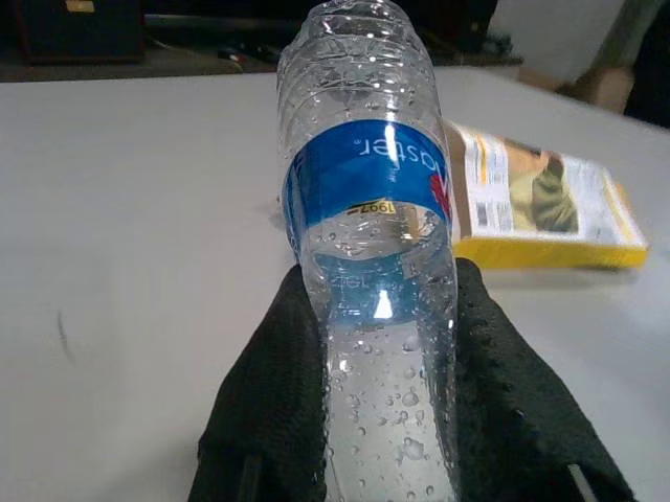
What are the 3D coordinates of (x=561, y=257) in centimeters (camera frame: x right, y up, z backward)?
(15.3, -0.5, -29.4)

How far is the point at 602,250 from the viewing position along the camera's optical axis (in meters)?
0.294

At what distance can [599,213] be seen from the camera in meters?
0.299

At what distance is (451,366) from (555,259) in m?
0.257

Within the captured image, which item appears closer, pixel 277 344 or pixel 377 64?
pixel 277 344

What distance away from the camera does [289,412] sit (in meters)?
0.061

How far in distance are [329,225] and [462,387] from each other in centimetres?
3.9

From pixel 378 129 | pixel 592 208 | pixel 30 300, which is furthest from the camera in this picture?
pixel 592 208

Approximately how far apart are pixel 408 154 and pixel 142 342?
0.178m

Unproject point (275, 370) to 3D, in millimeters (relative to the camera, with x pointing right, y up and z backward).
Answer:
(-10, -19, -67)

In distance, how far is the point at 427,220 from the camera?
3.38 inches

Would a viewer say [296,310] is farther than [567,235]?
No

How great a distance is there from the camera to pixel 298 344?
72 millimetres

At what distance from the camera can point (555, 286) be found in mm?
302

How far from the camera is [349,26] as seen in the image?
11.6cm

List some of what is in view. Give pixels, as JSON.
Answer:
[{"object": "clear ribbed plastic bottle", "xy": [369, 199]}]

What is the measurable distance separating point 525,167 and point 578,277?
0.095 m

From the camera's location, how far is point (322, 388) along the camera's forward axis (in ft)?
0.237
